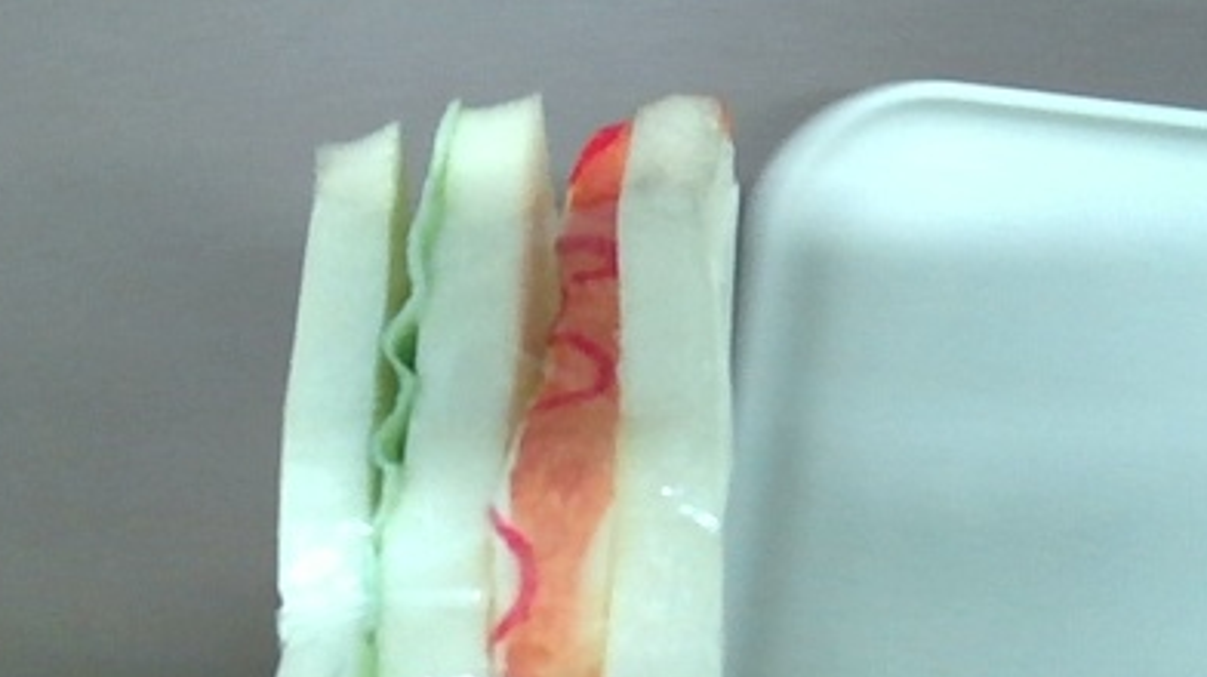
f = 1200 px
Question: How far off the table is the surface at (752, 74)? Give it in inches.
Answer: 0.0

